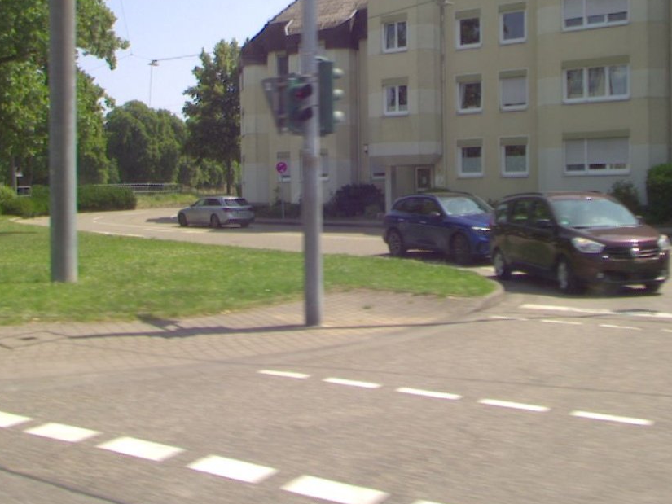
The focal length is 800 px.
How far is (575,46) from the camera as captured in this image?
1208 inches

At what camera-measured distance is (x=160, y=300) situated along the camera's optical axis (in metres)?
10.8

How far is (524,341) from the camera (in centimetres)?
880

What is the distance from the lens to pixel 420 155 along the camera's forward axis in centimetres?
3491

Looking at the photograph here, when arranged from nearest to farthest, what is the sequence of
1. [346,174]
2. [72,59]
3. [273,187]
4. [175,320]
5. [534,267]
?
1. [175,320]
2. [72,59]
3. [534,267]
4. [346,174]
5. [273,187]

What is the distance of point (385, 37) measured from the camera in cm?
3551

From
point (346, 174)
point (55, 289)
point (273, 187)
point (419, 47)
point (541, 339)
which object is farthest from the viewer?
point (273, 187)

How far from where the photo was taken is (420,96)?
34.6m

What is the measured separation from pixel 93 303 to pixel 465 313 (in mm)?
4915

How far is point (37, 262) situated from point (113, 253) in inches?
109

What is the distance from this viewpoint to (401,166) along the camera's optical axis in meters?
40.0

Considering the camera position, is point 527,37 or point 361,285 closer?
point 361,285

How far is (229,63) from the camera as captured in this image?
223ft

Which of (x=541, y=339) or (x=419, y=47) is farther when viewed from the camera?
(x=419, y=47)

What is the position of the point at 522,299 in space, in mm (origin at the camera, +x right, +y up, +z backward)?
(2983, -717, -12920)

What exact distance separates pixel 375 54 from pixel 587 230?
2375 cm

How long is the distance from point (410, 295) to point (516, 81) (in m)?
23.7

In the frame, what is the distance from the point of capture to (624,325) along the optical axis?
1000cm

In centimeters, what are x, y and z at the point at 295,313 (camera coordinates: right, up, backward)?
(-54, -77, -1063)

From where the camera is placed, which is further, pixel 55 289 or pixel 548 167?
pixel 548 167

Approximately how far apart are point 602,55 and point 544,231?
18.7 metres

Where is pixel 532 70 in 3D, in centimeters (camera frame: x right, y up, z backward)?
(818, 727, -3299)

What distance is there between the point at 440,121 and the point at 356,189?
231 inches
